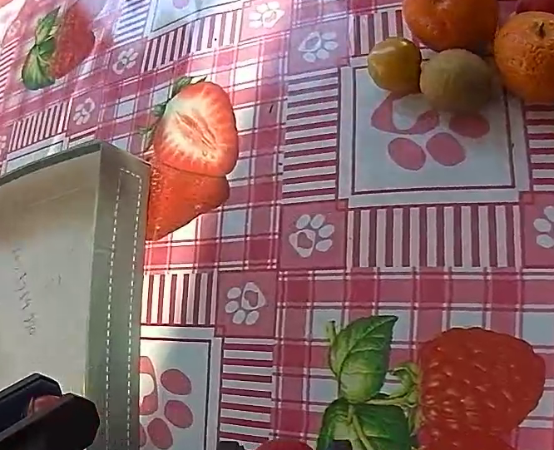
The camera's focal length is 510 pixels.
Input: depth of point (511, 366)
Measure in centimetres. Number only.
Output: 16.2
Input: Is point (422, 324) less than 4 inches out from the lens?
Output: no
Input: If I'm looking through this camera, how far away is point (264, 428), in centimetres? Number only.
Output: 19.8
